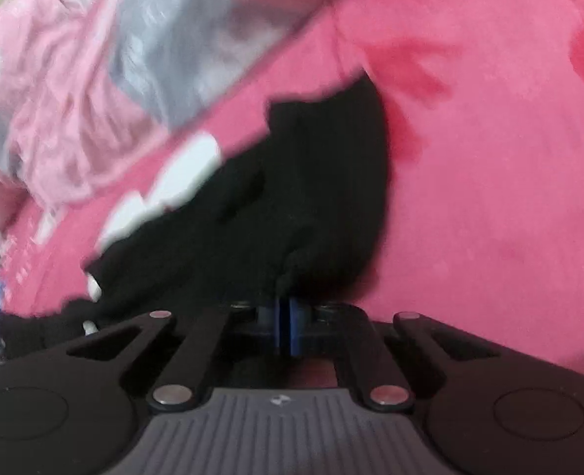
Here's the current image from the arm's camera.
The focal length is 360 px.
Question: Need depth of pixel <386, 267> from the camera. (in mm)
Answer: 144 millimeters

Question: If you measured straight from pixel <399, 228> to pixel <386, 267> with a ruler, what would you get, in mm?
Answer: 17 millimeters

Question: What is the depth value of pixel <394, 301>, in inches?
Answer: 5.3 inches

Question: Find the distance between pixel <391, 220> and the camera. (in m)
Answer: 0.151 meters

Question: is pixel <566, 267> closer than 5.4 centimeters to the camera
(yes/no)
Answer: no

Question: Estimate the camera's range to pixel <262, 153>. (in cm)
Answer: 20.4 centimeters

